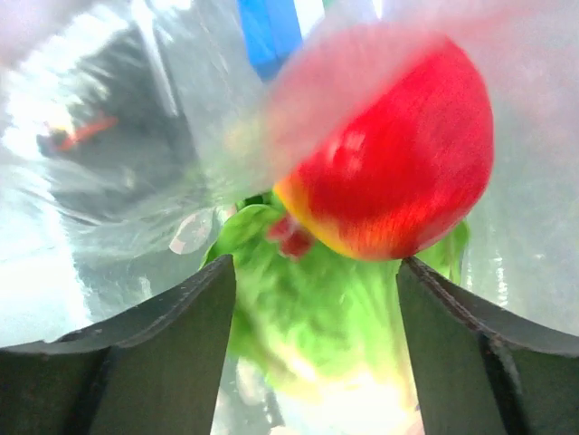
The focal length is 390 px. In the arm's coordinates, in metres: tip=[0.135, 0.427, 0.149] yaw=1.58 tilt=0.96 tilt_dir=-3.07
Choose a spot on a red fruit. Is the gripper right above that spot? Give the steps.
Red fruit: pixel (387, 186)
Going straight down, the gripper lands at: (320, 261)
Offset right in the picture ≈ 0.025 m
Offset up in the picture ≈ 0.027 m
Picture right, in the arm's axes = (cos(yaw), sin(yaw)) = (cos(1.58), sin(1.58)) = (-0.009, 1.000)
Picture up, in the arm's axes = (-sin(yaw), cos(yaw)) = (-1.000, -0.009)
Move = offset right × picture right + offset up × picture up = 0.025 × (-0.009, 1.000) + 0.027 × (-1.000, -0.009) = (-0.027, 0.025) m
Target = tip + move = (0.135, 0.427) + (-0.027, 0.025) = (0.108, 0.452) m
Length of the move = √((-0.027)² + 0.025²) = 0.037 m
Lined up (within 0.02 m)? 0.037 ≥ 0.02, so no
